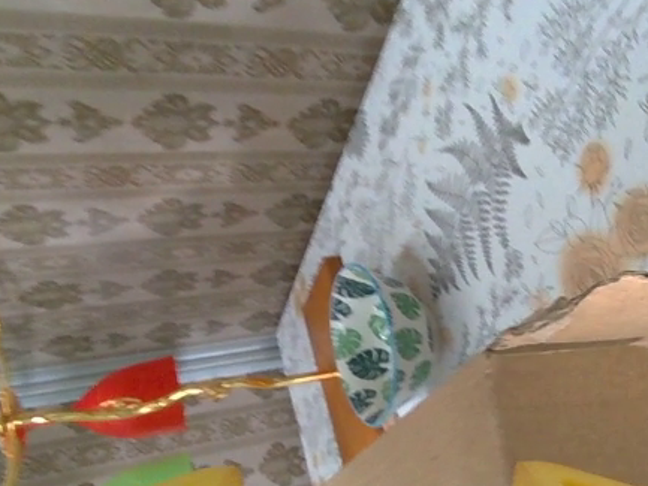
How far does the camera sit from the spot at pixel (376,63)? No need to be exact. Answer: 520 millimetres
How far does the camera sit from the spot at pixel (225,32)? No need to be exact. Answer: 460 millimetres
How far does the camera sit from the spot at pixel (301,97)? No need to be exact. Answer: 536 millimetres
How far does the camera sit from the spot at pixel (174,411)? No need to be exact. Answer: 618 millimetres
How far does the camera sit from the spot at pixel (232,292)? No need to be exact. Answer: 813 millimetres
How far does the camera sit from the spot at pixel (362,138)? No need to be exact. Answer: 538 millimetres
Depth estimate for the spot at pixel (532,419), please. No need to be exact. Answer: 121 millimetres
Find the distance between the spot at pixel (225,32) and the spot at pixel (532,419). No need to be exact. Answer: 411 millimetres
